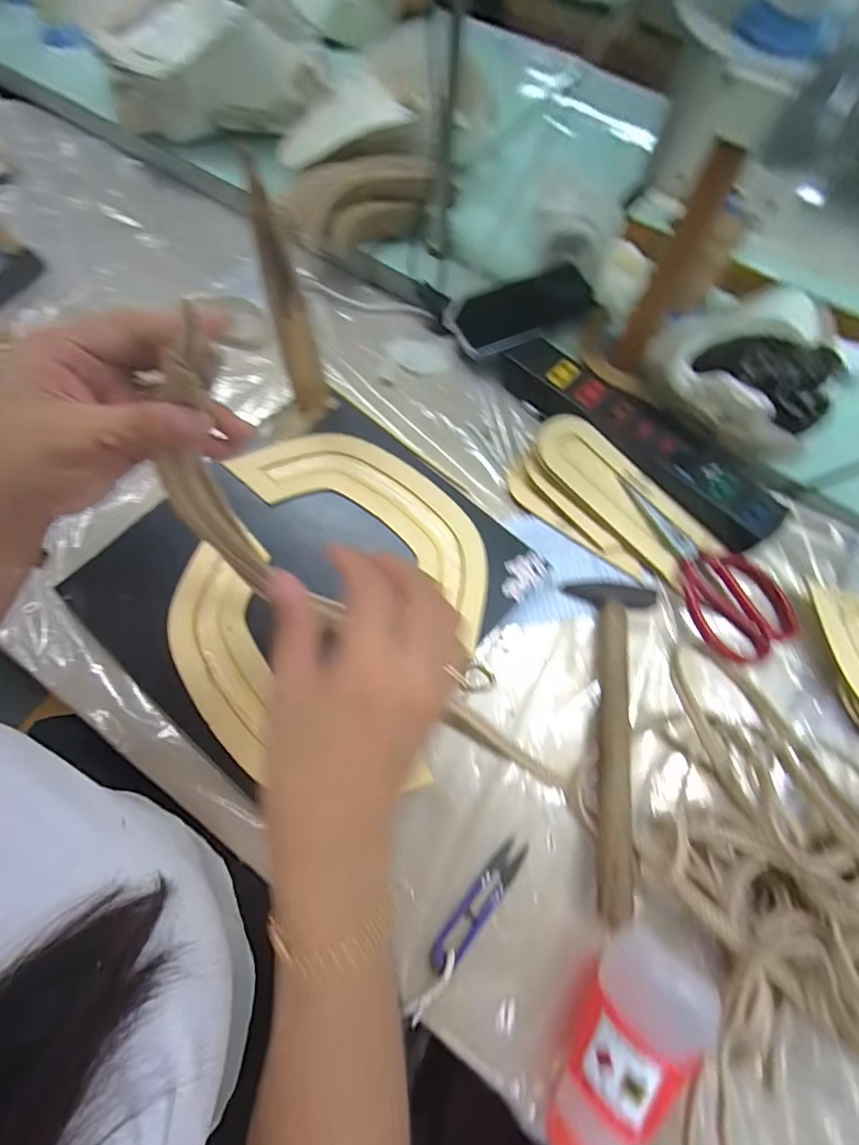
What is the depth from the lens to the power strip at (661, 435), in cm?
46.9
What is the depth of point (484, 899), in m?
0.336
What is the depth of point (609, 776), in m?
0.363
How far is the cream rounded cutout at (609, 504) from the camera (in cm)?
44.7
